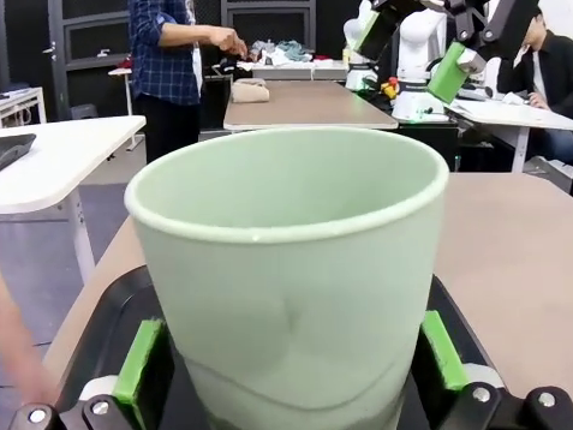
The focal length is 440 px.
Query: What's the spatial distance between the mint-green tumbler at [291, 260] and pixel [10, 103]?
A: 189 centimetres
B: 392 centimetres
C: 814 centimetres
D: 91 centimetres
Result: B
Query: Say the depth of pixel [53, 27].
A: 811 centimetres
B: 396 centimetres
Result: B
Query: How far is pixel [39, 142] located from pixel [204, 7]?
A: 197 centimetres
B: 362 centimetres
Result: B
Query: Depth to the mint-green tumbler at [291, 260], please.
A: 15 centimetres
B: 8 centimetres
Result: B
